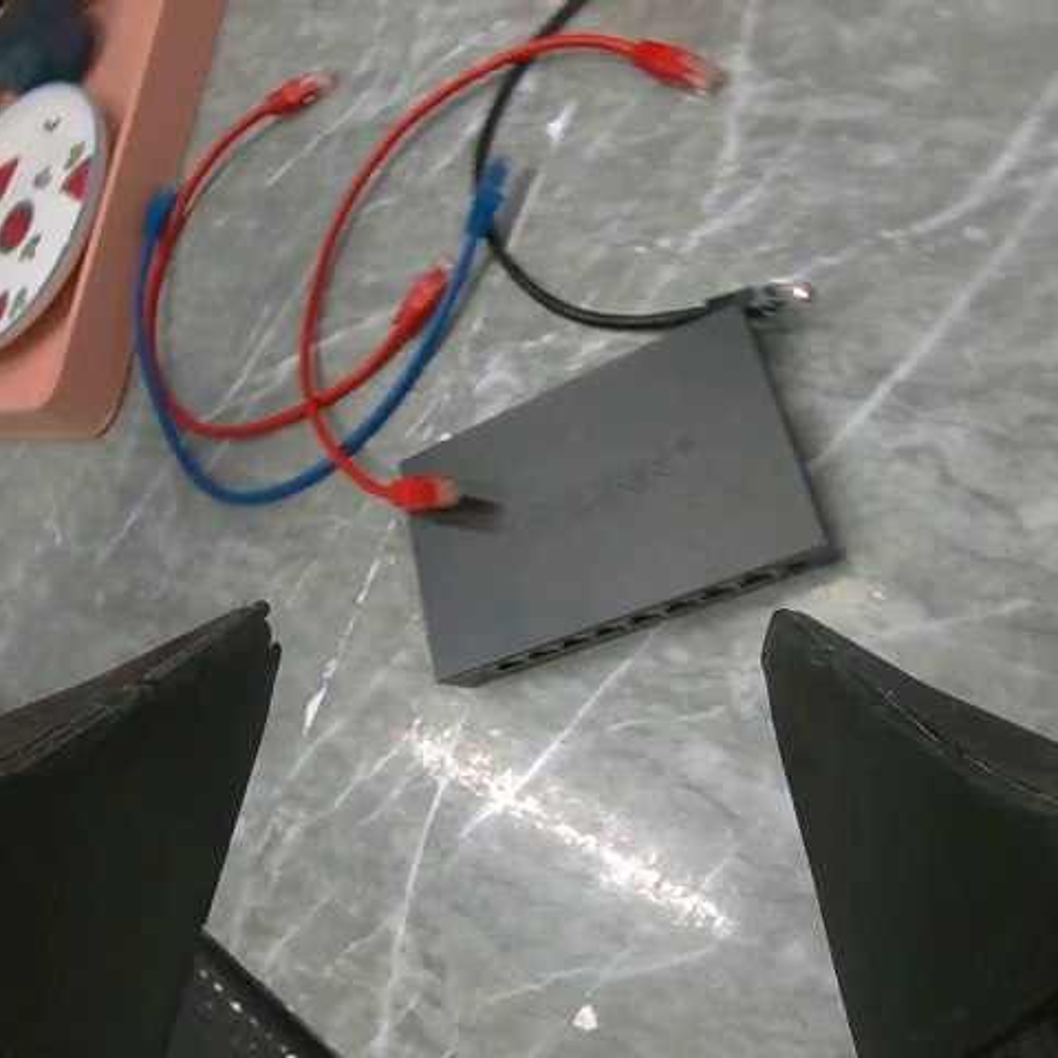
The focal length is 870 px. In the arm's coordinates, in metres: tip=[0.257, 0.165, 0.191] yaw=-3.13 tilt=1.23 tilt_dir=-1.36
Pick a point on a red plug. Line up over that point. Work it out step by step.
Red plug: at (664, 60)
Going straight down, the gripper lands at: (791, 714)
Offset right in the picture ≈ -0.030 m
Offset up in the picture ≈ 0.287 m
Picture right, in the arm's axes = (cos(yaw), sin(yaw)) = (cos(-3.13), sin(-3.13)) = (-1.000, -0.012)
Picture up, in the arm's axes = (-sin(yaw), cos(yaw)) = (0.012, -1.000)
Move = offset right * picture right + offset up * picture up = -0.030 * (-1.000, -0.012) + 0.287 * (0.012, -1.000) = (0.033, -0.287) m
New position = tip + move = (0.257, 0.165) + (0.033, -0.287) = (0.290, -0.122) m
Length of the move = sqrt(0.033^2 + (-0.287)^2) = 0.289 m
Lined up to begin with (within 0.02 m)? 0.289 >= 0.02, so no
